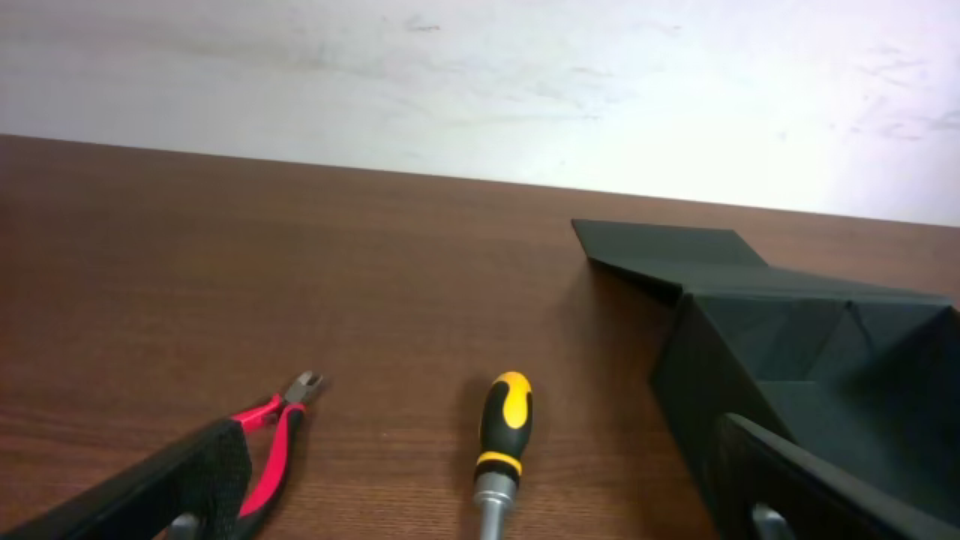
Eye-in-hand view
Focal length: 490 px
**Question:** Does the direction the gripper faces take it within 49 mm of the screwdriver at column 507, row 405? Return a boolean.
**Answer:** false

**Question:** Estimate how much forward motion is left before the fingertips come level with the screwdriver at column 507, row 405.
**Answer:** About 147 mm, forward only.

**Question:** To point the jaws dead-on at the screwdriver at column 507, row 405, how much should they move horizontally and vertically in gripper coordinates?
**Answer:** Shift 16 mm to the right and 121 mm down.

